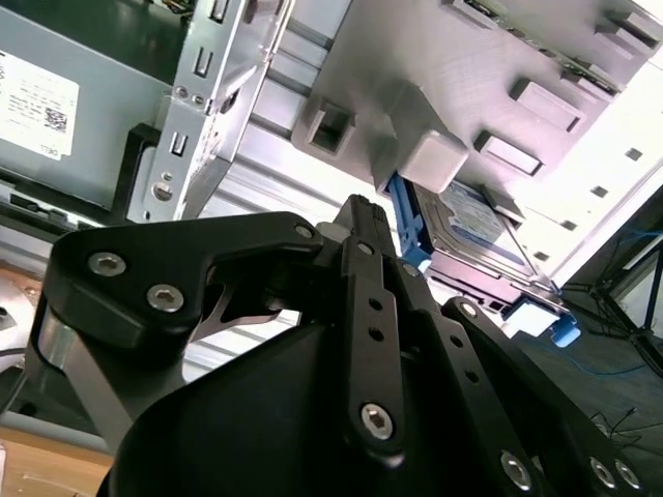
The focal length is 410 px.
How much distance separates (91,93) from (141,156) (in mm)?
36

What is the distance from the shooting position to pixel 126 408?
66 millimetres

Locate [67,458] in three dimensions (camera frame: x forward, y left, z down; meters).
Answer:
(0.829, 0.537, 0.434)

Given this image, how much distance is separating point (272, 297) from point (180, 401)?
5.4 cm

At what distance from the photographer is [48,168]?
205 mm

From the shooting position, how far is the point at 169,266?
81mm

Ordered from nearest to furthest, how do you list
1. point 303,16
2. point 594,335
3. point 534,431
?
1. point 534,431
2. point 303,16
3. point 594,335

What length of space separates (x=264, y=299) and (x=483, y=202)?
0.276 metres

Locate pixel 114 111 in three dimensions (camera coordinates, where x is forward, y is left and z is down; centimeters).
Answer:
(18.9, 10.0, -6.3)

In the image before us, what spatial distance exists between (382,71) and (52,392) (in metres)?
0.304

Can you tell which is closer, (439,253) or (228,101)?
(439,253)

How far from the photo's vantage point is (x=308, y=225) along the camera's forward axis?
12.2cm

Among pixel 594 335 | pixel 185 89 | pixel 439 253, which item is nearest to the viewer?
pixel 185 89

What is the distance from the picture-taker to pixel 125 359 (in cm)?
7.2

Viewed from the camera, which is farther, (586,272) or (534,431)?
(586,272)

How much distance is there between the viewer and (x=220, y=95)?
179mm

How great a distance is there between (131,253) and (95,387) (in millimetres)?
25

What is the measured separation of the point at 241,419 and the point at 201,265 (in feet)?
0.115

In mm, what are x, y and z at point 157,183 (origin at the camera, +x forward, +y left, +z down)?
(192, 81, -29)

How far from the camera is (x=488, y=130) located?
337mm

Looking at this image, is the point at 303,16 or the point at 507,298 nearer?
the point at 507,298

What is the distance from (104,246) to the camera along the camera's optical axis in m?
0.079

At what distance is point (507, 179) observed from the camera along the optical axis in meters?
0.359
